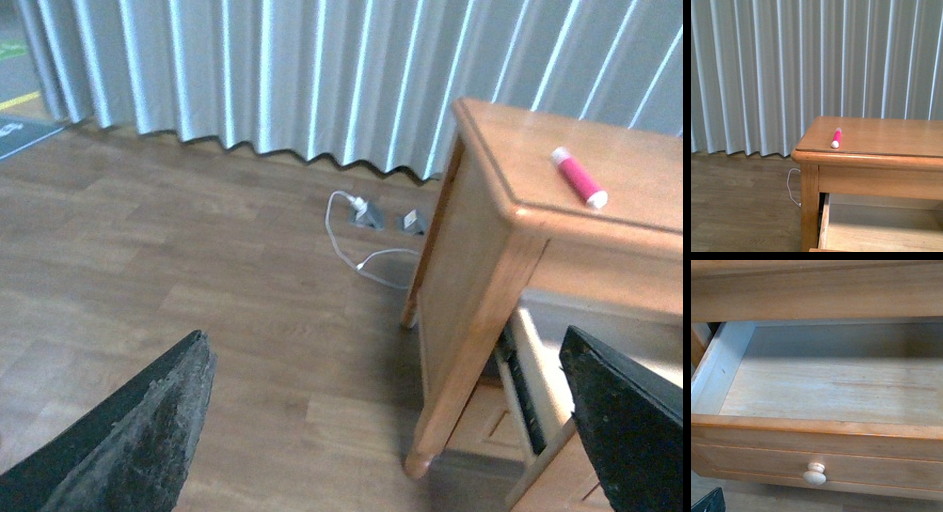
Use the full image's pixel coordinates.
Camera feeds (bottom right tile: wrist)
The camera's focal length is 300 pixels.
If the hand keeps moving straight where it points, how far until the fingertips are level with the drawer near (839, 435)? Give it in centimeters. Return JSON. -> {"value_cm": 15.2}
